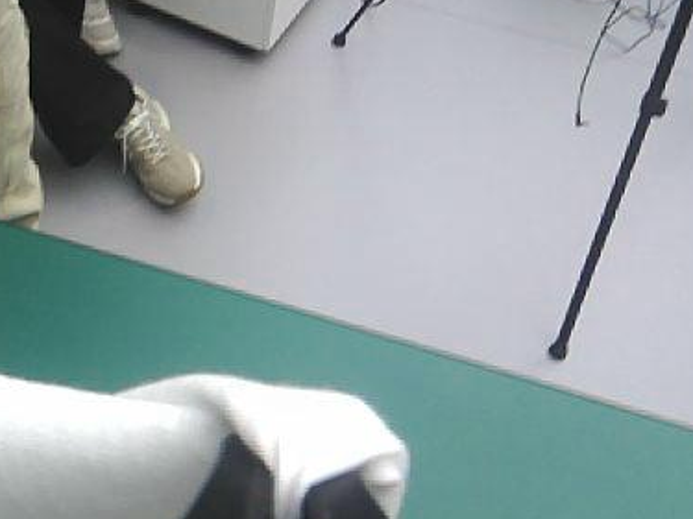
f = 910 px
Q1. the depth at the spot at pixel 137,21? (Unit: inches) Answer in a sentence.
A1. Seen from the camera, the spot at pixel 137,21 lies at a depth of 78.8 inches.

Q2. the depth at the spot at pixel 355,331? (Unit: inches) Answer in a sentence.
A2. Seen from the camera, the spot at pixel 355,331 lies at a depth of 24.2 inches.

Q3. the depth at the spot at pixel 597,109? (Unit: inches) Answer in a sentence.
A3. Seen from the camera, the spot at pixel 597,109 lies at a depth of 83.7 inches.

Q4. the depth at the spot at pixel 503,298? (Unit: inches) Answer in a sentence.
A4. Seen from the camera, the spot at pixel 503,298 lies at a depth of 66.7 inches.

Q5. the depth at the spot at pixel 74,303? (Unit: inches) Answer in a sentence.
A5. Seen from the camera, the spot at pixel 74,303 lies at a depth of 23.2 inches.

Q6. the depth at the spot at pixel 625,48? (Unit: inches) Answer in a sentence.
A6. Seen from the camera, the spot at pixel 625,48 lies at a depth of 90.2 inches.

